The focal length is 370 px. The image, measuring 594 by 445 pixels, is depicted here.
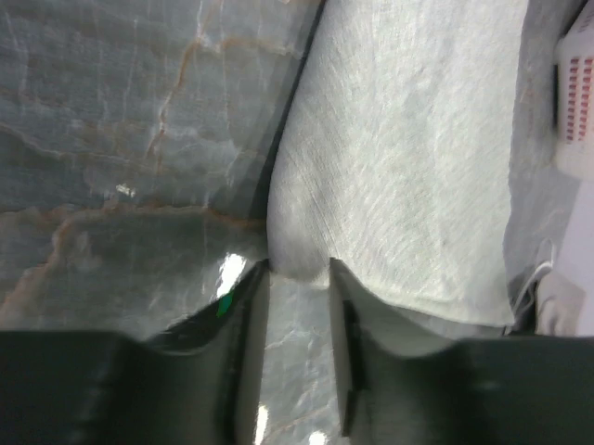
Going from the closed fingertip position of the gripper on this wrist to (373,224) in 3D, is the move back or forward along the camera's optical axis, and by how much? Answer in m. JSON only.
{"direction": "forward", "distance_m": 0.046}

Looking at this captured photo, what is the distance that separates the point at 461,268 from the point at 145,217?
0.30 m

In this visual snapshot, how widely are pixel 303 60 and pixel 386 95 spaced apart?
2.13 inches

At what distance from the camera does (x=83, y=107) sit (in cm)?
10.9

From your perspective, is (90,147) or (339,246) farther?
(339,246)

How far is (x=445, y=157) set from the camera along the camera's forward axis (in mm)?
271

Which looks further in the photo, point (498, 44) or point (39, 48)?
point (498, 44)

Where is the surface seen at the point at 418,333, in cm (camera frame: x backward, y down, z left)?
(-7.7, 2.3, -2.5)

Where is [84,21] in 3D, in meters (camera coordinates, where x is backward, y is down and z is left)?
(-0.104, -0.059, 0.063)

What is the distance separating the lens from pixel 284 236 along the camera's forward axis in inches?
5.77

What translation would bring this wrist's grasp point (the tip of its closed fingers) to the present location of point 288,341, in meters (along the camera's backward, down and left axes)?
(-0.049, 0.046, 0.006)

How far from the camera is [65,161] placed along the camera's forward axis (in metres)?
0.11

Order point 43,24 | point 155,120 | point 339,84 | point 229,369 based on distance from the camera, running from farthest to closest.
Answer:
point 339,84 > point 155,120 > point 43,24 > point 229,369

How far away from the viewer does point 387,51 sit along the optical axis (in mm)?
183

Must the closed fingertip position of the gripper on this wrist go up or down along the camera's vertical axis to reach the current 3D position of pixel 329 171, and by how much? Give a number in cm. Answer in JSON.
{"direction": "up", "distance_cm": 4.1}

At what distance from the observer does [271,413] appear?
7.91 inches

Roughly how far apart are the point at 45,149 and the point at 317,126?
0.313 ft

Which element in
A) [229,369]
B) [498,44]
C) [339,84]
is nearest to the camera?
[229,369]

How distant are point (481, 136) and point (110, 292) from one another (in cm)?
30.4

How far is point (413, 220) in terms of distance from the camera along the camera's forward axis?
22.3 centimetres

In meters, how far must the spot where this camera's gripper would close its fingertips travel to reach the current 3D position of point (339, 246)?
0.02

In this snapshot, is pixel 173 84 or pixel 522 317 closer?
pixel 173 84

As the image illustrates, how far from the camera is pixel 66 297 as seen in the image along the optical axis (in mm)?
117

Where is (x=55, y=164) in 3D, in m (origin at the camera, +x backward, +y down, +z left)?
(-0.107, -0.018, 0.073)

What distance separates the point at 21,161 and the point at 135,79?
42 mm

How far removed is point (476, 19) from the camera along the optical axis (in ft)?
0.83

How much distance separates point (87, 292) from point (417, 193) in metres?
0.18
